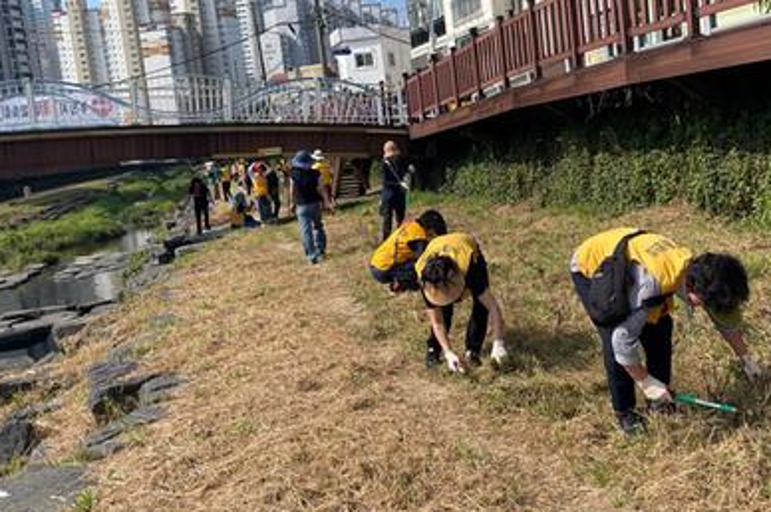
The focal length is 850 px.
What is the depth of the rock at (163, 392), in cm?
707.0
